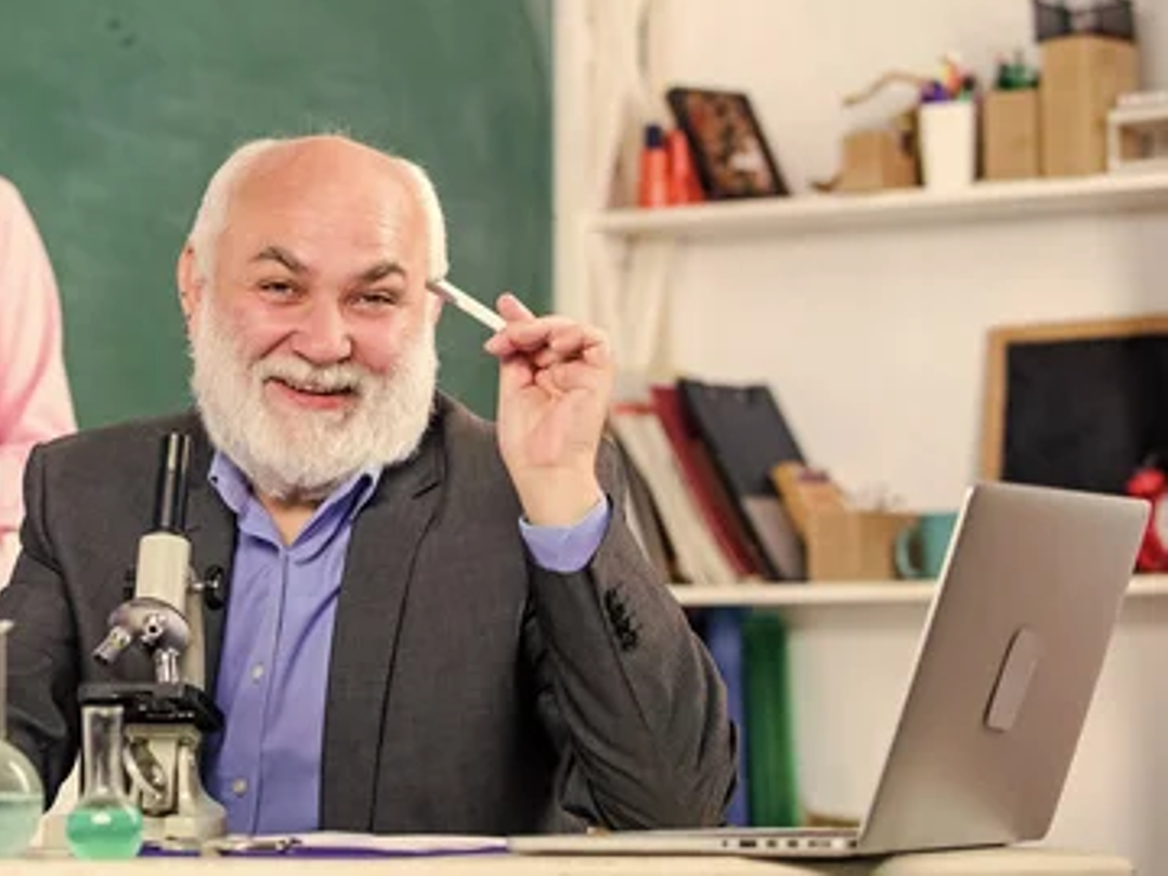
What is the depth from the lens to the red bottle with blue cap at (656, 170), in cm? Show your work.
Edge pixels: (654, 123), (654, 209)
Physical size parallel to the image plane: about 16.1 cm
Size in pixels = 209 - 123 = 86 px
Focal length: about 3320 px
Distance from the camera = focal length * physical size / size in pixels = 3320 * 16.1 / 86 = 621.5 cm
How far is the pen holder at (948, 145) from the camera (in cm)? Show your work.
Edge pixels: (948, 100), (947, 191)
Physical size parallel to the image plane: about 16.1 cm
Size in pixels = sqrt((948 - 947)^2 + (191 - 100)^2) = 91 px
Distance from the camera = focal length * physical size / size in pixels = 3320 * 16.1 / 91 = 587.4 cm
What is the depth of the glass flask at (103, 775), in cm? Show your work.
Edge pixels: (105, 705), (104, 860)
Physical size parallel to the image plane: about 12.1 cm
Size in pixels = sqrt((105 - 104)^2 + (860 - 705)^2) = 155 px
Distance from the camera = focal length * physical size / size in pixels = 3320 * 12.1 / 155 = 259.2 cm
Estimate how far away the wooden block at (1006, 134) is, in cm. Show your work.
Edge pixels: (1010, 89), (1009, 181)
Physical size parallel to the image plane: about 16.1 cm
Size in pixels = sqrt((1010 - 1009)^2 + (181 - 89)^2) = 92 px
Distance from the camera = focal length * physical size / size in pixels = 3320 * 16.1 / 92 = 581.0 cm
